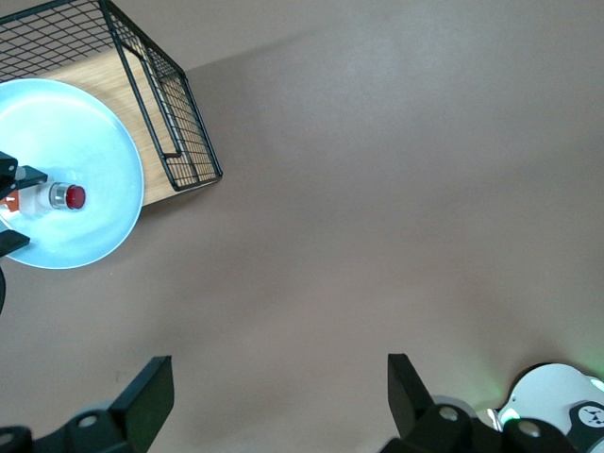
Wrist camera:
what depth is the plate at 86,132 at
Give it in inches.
14.0 in.
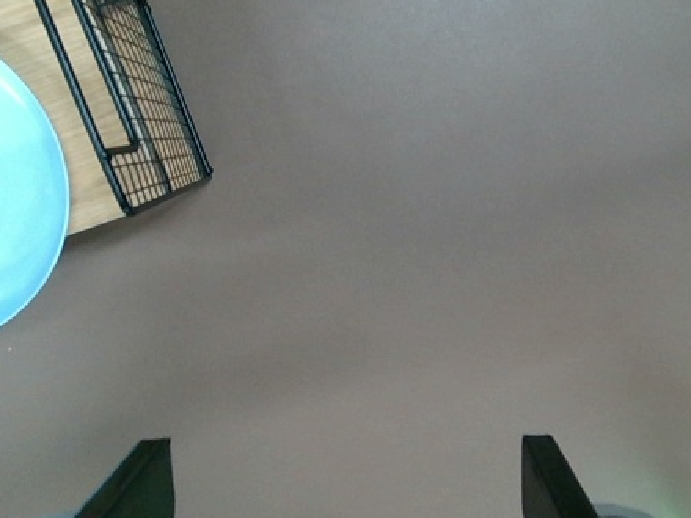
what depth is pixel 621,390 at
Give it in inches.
22.8 in.
